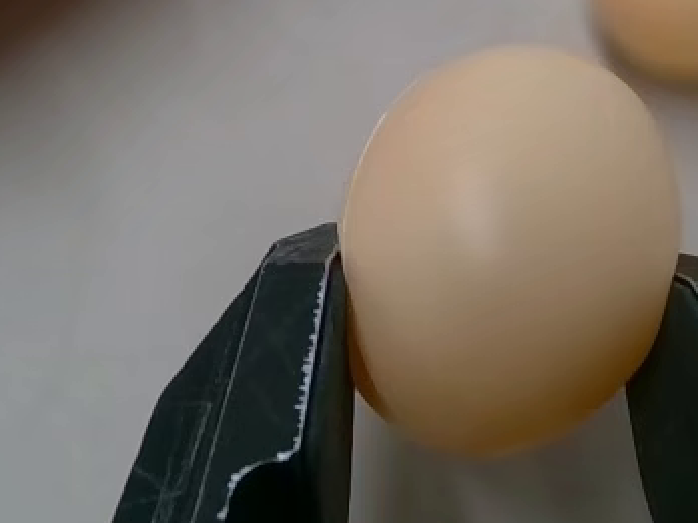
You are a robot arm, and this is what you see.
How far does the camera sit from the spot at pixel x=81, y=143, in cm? 13.0cm
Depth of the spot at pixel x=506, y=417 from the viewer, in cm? 7.8cm
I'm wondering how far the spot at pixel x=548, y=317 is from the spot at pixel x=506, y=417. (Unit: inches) 0.4in
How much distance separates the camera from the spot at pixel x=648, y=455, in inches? 3.2in
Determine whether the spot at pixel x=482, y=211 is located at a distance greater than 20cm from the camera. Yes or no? No
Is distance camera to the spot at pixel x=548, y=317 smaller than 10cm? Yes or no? Yes
